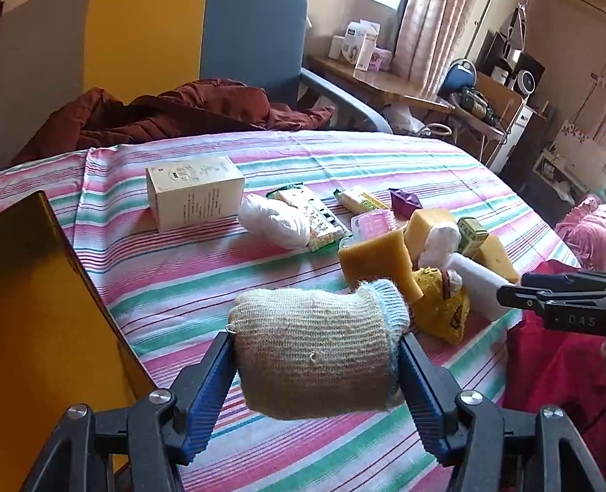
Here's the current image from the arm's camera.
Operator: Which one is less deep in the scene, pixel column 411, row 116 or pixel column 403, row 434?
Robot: pixel column 403, row 434
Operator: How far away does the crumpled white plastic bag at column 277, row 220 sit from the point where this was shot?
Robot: approximately 289 mm
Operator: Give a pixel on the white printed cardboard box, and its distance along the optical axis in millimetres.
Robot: column 196, row 191, 281 mm
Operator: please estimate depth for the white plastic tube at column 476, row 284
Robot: approximately 271 mm
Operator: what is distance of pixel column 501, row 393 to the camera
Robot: approximately 228 mm
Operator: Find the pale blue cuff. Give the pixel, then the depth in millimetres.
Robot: column 393, row 307, 116 mm
